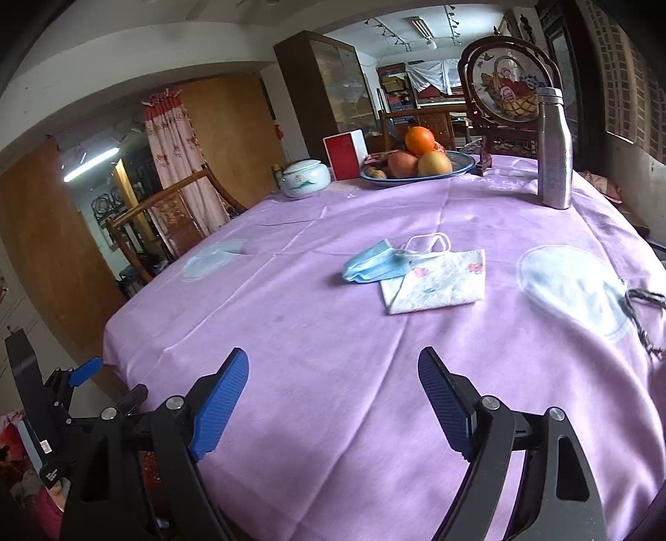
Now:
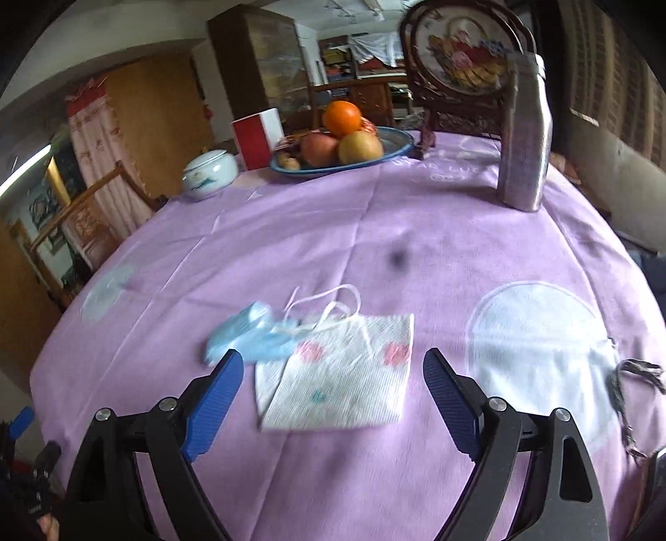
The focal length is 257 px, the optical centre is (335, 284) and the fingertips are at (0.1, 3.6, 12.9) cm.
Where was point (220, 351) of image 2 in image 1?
[356, 270]
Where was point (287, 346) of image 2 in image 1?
[404, 268]
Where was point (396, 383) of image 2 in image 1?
[478, 280]
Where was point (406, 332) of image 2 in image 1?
[481, 258]
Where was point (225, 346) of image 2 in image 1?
[360, 266]
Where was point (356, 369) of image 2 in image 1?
[452, 276]
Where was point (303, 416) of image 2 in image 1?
[420, 300]
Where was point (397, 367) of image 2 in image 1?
[478, 272]
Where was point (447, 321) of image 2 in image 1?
[505, 259]
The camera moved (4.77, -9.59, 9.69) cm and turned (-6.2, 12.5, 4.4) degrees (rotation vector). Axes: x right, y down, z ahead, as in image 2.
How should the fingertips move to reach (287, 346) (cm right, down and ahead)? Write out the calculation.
Match in image 1: (404, 268)
Lens distortion: small
With the camera's turn undone = (404, 268) rotated by (6.2, -12.5, -4.4) degrees = (344, 238)
Shift in y = 238 - 346 = -108 px
Pixels from centre = 238 - 284 = -46 px
Depth = (focal length · move down - pixels from centre · move ahead) / shift = (257 · (-9.59) - (-46) · 9.69) / (-108) = (-2464.63 - (-445.74)) / (-108) = -2018.89 / (-108) = 18.7 cm
Right of the camera ≈ -3.6 cm
Down from the camera ≈ 4.7 cm
From the fingertips = (right, down, depth) - fingertips = (-3.6, 4.7, 18.7) - (0.1, 3.6, 12.9) = (-3.7, 1.1, 5.8) cm
Between the fingers? no
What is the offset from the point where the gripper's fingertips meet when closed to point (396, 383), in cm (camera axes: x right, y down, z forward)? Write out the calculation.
Match in image 1: (478, 280)
Lens distortion: noticeable, but triangulation still works here
With the camera's turn undone = (478, 280) rotated by (6.2, -12.5, -4.4) degrees = (411, 245)
Shift in y = 245 - 383 = -138 px
Pixels from centre = 245 - 284 = -39 px
Depth = (focal length · move down - pixels from centre · move ahead) / shift = (257 · (-9.59) - (-39) · 9.69) / (-138) = (-2464.63 - (-377.91)) / (-138) = -2086.72 / (-138) = 15.1 cm
Right of the camera ≈ 3.8 cm
Down from the camera ≈ 6.3 cm
From the fingertips = (right, down, depth) - fingertips = (3.8, 6.3, 15.1) - (0.1, 3.6, 12.9) = (3.7, 2.7, 2.2) cm
Between the fingers? no
